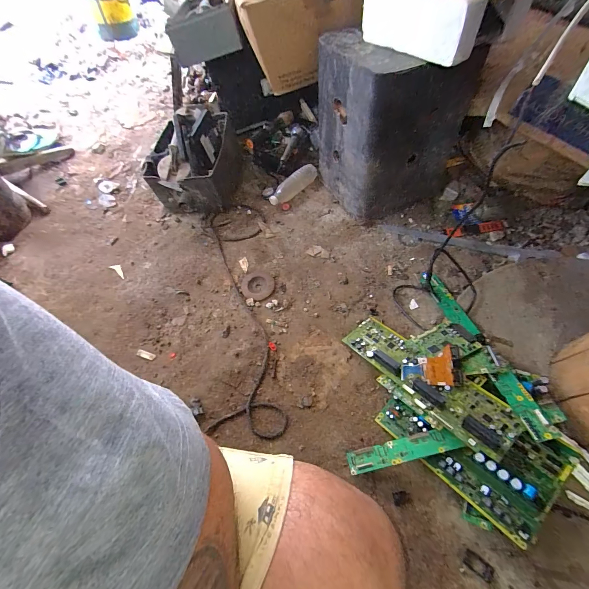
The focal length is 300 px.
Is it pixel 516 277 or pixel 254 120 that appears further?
pixel 254 120

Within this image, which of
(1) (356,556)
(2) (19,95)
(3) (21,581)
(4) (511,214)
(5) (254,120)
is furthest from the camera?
(2) (19,95)

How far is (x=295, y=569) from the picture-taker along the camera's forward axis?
171 mm

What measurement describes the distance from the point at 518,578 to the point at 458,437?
0.787ft

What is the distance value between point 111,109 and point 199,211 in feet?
2.530

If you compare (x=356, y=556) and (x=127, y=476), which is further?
(x=356, y=556)

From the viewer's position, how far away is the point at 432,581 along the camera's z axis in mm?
516

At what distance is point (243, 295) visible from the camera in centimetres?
83.6

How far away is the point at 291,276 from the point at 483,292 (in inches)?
19.80

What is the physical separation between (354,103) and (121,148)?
0.970 meters

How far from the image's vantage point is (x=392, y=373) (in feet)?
2.117

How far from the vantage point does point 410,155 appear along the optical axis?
0.805 m

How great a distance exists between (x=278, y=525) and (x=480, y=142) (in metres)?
1.112

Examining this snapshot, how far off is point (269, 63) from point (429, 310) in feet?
2.815

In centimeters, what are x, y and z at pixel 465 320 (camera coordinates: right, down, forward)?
(40.4, 6.2, 69.8)

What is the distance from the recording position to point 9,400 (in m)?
0.101

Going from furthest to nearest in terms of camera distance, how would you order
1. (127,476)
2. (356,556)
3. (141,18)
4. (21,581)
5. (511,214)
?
(141,18) > (511,214) > (356,556) > (127,476) > (21,581)

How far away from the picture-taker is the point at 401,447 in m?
0.588

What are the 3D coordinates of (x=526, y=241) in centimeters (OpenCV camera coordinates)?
(68.8, -15.6, 87.6)

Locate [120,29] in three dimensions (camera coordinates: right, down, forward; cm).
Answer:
(-93.0, -141.9, 158.5)

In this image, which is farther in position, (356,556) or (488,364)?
(488,364)

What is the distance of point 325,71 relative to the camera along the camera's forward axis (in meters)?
0.835

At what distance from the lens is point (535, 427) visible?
0.518m
